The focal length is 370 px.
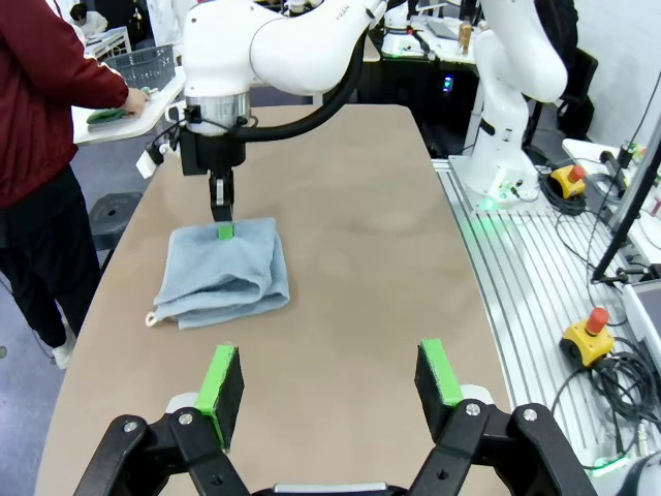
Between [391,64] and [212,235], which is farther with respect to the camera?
[391,64]

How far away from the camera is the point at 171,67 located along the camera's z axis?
1183 millimetres

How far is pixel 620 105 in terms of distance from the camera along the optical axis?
2.142m

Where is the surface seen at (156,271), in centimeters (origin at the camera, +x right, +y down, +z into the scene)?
(-27.5, 2.6, 55.7)

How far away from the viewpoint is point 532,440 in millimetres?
81

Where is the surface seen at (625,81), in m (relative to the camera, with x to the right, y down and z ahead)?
(2.286, -1.340, 1.997)

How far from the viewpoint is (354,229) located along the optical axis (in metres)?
0.614

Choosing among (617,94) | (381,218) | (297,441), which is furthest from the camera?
(617,94)

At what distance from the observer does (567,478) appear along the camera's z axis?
0.066m

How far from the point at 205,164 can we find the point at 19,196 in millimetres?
539

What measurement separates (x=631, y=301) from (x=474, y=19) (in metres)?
2.257

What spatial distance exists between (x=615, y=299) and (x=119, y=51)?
4.519 meters

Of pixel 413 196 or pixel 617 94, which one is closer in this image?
pixel 413 196

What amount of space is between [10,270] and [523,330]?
1362mm

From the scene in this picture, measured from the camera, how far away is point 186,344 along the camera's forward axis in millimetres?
468

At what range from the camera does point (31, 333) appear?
1.440 metres

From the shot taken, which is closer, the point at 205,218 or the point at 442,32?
the point at 205,218

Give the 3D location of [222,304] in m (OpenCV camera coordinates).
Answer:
(-0.143, 0.066, 0.492)

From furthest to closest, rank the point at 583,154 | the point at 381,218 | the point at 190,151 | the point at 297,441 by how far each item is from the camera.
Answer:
the point at 583,154 → the point at 381,218 → the point at 190,151 → the point at 297,441

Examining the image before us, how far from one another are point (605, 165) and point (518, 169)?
387 mm

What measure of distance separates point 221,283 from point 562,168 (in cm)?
92.4

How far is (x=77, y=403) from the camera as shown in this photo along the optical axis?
395 millimetres

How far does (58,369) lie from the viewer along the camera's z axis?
1.325 metres
